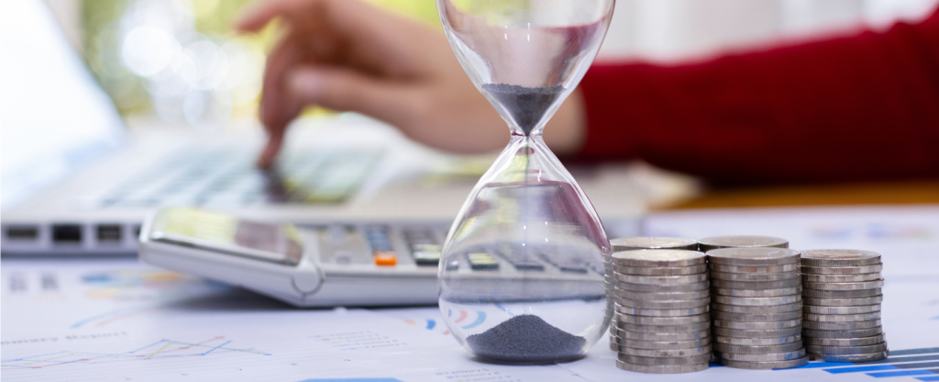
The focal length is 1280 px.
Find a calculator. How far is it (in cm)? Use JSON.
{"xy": [347, 260], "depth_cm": 41.7}
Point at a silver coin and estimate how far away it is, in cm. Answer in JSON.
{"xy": [658, 258], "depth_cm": 33.6}
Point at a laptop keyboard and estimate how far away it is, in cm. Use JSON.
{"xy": [246, 180], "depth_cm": 64.0}
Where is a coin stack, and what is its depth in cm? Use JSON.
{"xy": [661, 310], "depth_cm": 33.4}
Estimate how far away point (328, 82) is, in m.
0.657
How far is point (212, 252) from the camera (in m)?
0.402
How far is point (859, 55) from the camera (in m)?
0.701
